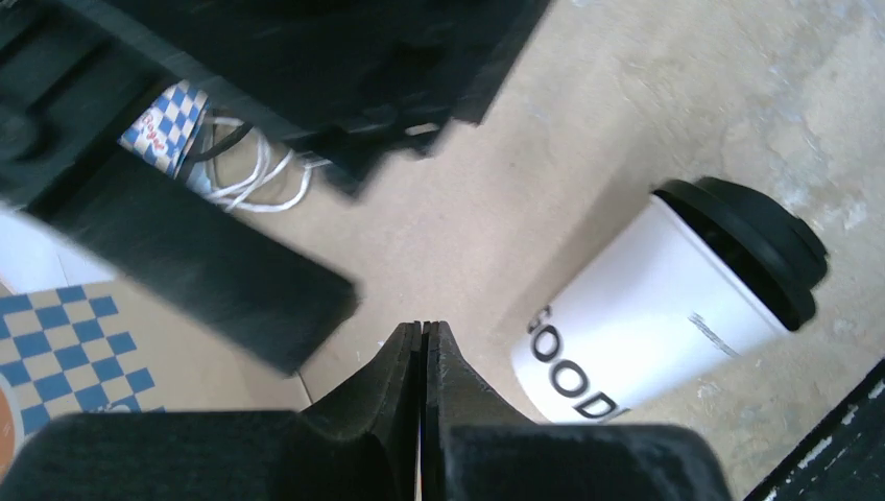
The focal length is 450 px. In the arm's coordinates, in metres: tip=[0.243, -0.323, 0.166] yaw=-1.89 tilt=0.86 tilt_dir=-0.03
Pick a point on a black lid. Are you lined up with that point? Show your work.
Black lid: at (763, 240)
Going straight down, the gripper lands at: (509, 290)
Offset right in the image ≈ 0.116 m
Offset up in the image ≈ 0.030 m
Image right, in the arm's axes = (cos(yaw), sin(yaw)) = (cos(-1.89), sin(-1.89)) = (-0.314, -0.949)
Image up, in the arm's axes = (-sin(yaw), cos(yaw)) = (0.949, -0.314)
Move = offset right × image right + offset up × image up = 0.116 × (-0.314, -0.949) + 0.030 × (0.949, -0.314) = (-0.008, -0.120) m
Goal = tip + move = (0.243, -0.323) + (-0.008, -0.120) = (0.235, -0.443) m
Distance to move = √((-0.008)² + (-0.120)²) = 0.120 m
Lined up (within 0.02 m)? 0.120 ≥ 0.02, so no
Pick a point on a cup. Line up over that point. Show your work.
Cup: at (692, 291)
Going straight down, the gripper lands at: (509, 290)
Offset right in the image ≈ 0.092 m
Offset up in the image ≈ 0.009 m
Image right, in the arm's axes = (cos(yaw), sin(yaw)) = (cos(-1.89), sin(-1.89)) = (-0.314, -0.949)
Image up, in the arm's axes = (-sin(yaw), cos(yaw)) = (0.949, -0.314)
Move = offset right × image right + offset up × image up = 0.092 × (-0.314, -0.949) + 0.009 × (0.949, -0.314) = (-0.020, -0.090) m
Goal = tip + move = (0.243, -0.323) + (-0.020, -0.090) = (0.223, -0.413) m
Distance to move = √((-0.020)² + (-0.090)²) = 0.092 m
Lined up to begin with (within 0.02 m)? 0.092 ≥ 0.02, so no
